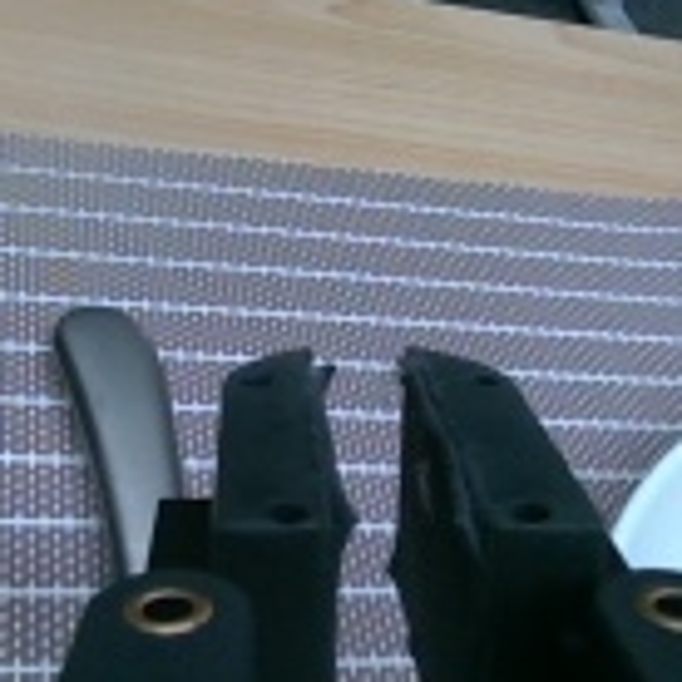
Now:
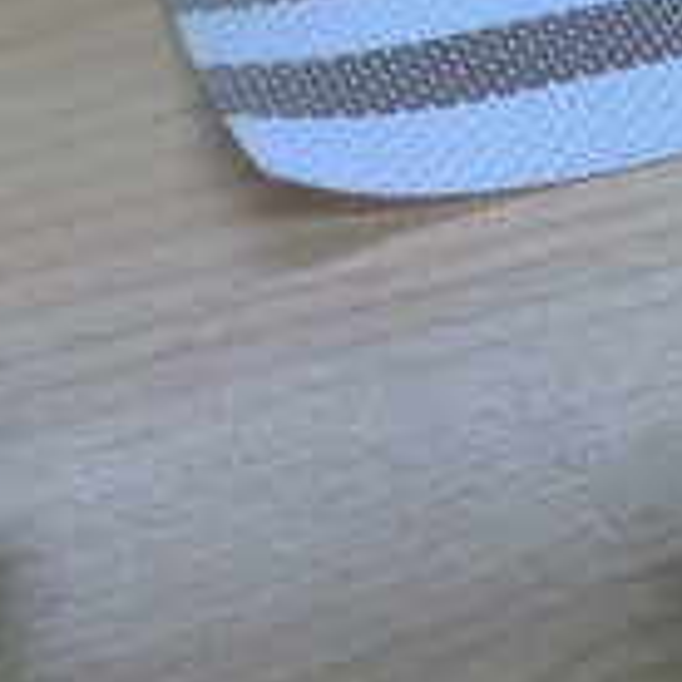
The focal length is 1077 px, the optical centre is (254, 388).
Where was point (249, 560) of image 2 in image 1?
out of view
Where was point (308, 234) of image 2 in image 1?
out of view
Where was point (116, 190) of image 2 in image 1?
out of view
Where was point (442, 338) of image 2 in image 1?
out of view
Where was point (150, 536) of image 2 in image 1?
out of view
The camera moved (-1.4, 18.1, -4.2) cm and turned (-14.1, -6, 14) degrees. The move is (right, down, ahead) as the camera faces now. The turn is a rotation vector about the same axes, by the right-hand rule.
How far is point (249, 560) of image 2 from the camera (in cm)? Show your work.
In image 1: out of view, so can't triangulate
Depth by eye ≈ 10.5 cm
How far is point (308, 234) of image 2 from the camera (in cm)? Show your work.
In image 1: out of view, so can't triangulate
Depth by eye ≈ 12.3 cm
